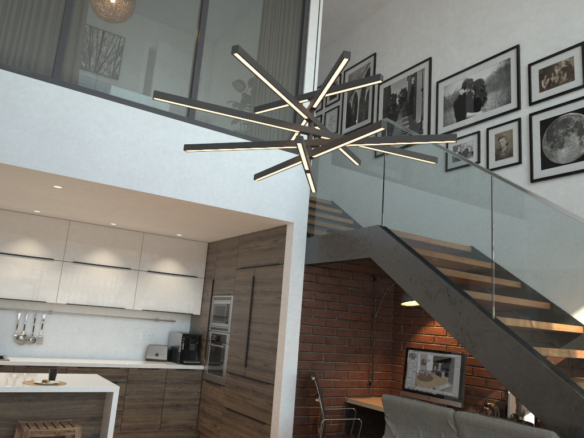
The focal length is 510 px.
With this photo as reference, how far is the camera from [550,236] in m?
2.95

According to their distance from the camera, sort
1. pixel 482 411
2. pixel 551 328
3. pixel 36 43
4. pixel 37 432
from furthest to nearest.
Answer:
pixel 482 411, pixel 36 43, pixel 37 432, pixel 551 328

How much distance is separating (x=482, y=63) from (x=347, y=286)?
2630 mm

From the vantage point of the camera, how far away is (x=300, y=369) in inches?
189

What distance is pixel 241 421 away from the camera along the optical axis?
5166 millimetres

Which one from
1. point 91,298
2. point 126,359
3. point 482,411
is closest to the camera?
point 482,411

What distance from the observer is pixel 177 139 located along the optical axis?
443 cm

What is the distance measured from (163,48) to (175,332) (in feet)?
11.5

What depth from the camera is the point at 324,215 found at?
492 cm

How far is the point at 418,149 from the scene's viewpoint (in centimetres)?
399

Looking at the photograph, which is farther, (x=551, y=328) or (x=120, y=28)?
(x=120, y=28)

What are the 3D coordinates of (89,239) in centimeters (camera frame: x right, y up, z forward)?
(-236, -24, 590)

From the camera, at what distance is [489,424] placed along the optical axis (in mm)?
2846

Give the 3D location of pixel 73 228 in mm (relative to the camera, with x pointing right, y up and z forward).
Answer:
(-2518, -115, 5822)

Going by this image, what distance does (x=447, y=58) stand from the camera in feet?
18.0

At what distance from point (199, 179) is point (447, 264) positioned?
224cm

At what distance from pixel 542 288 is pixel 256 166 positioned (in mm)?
2765

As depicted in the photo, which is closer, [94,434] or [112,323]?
[94,434]

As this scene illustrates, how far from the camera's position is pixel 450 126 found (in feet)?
17.3

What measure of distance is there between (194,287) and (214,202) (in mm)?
2299

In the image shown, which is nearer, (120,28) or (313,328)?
(120,28)

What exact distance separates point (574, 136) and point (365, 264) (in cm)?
230

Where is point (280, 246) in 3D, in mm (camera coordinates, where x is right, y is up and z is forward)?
(-119, -275, 5128)
